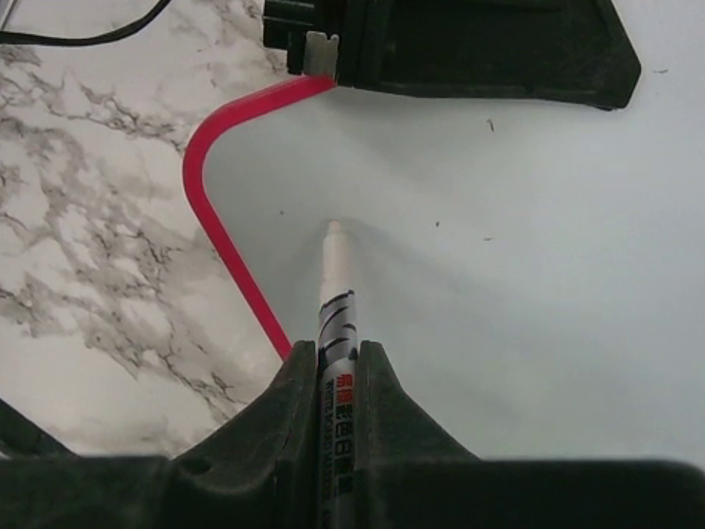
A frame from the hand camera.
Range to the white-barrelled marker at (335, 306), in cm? 14.8 centimetres
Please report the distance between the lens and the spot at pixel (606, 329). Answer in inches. 8.3 inches
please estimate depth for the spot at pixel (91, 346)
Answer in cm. 40.8 centimetres
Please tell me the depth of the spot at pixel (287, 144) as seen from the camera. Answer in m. 0.172 metres
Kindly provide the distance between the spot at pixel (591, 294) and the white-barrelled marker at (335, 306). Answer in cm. 10.3 centimetres
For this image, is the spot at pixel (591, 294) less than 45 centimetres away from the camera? yes
